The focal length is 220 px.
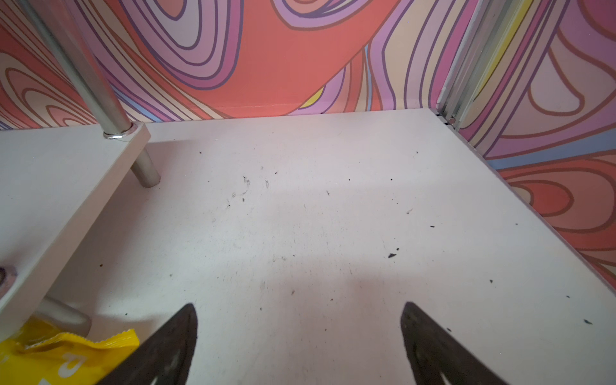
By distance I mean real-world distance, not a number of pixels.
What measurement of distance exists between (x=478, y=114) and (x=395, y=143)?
181mm

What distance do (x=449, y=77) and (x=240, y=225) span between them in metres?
0.420

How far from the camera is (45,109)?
15.74 inches

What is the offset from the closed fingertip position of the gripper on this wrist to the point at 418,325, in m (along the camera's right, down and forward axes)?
(0.047, -0.003, -0.014)

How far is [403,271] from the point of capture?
183mm

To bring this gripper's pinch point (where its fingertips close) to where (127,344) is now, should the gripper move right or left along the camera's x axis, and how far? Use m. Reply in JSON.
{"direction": "left", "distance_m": 0.112}

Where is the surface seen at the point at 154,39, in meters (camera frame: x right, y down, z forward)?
(-0.220, -0.224, 0.338)

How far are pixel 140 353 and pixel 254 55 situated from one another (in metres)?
0.382

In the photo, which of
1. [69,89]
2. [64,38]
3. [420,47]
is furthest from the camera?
[69,89]

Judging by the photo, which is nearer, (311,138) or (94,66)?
(94,66)

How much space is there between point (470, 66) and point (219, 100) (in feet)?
1.408

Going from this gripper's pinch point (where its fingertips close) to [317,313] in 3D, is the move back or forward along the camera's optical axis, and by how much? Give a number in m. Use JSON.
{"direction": "forward", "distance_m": 0.069}

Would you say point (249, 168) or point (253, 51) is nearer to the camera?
point (249, 168)

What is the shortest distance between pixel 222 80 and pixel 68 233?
12.27 inches

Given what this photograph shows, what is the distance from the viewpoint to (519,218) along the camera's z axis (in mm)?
214

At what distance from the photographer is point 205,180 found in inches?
10.66

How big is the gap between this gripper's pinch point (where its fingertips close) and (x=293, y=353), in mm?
75

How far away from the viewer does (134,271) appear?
190mm

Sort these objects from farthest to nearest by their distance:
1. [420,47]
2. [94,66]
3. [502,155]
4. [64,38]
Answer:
1. [420,47]
2. [502,155]
3. [94,66]
4. [64,38]

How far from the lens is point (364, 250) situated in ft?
0.649

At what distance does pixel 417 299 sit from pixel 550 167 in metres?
0.256

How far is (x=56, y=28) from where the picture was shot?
163 millimetres

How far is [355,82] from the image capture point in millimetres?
380

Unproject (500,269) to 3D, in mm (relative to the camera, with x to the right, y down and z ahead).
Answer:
(173, 61, 180)

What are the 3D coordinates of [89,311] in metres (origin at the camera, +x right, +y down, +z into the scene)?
(-0.160, 0.087, 0.168)

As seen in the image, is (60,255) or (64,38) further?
(64,38)

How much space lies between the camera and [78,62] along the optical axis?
0.590 ft
